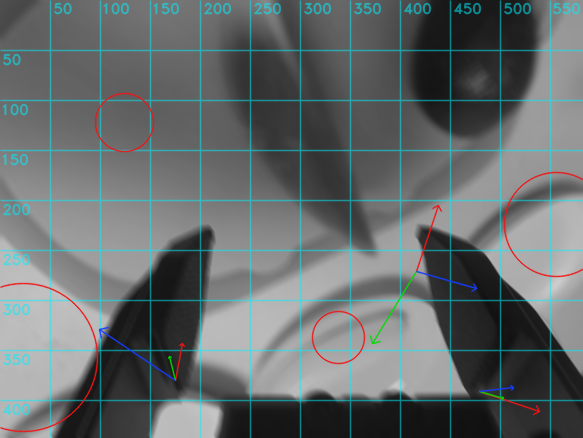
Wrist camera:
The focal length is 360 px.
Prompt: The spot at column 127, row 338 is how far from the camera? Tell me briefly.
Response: Roughly 7.7 cm from the viewpoint.

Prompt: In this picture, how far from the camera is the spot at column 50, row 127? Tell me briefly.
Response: Approximately 15.6 cm.

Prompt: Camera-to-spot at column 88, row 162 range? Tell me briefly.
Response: I'd estimate 16.8 cm.

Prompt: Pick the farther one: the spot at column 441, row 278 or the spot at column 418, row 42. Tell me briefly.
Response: My answer is the spot at column 418, row 42.

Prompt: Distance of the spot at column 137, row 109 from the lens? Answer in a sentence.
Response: The camera is 16.1 cm from the spot at column 137, row 109.

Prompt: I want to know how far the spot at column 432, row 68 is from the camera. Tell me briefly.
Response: Somewhere near 18.7 cm.

